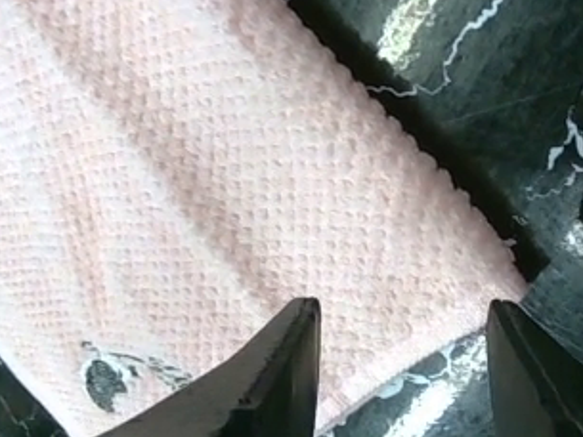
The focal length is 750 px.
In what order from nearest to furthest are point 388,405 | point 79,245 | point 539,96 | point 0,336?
point 539,96 → point 388,405 → point 79,245 → point 0,336

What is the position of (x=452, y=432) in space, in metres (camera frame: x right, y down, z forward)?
(0.046, 0.061, 0.210)

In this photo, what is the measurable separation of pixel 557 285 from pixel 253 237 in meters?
0.086

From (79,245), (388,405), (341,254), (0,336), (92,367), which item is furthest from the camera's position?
(0,336)

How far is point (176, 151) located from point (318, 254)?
0.171ft

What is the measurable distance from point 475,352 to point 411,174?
0.175 ft

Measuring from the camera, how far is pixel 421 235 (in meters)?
0.175

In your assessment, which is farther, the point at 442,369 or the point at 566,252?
the point at 442,369

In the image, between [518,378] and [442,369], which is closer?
[518,378]

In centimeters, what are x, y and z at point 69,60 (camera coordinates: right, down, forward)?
(-6.3, -4.6, 22.8)

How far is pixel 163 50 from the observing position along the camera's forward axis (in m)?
0.205

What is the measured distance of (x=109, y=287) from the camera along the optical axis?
276 mm

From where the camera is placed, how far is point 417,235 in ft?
0.575

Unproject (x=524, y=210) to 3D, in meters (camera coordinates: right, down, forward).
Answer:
(0.053, -0.002, 0.164)

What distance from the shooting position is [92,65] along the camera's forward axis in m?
0.224

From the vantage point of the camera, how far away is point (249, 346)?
0.117 m

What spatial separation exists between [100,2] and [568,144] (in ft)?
0.434

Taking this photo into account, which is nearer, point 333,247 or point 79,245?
point 333,247

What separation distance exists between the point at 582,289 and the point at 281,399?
9.1 cm

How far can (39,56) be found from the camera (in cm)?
23.6

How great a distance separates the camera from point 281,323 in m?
0.129

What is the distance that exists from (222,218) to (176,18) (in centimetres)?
5.7

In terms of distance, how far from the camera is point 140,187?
23.7cm
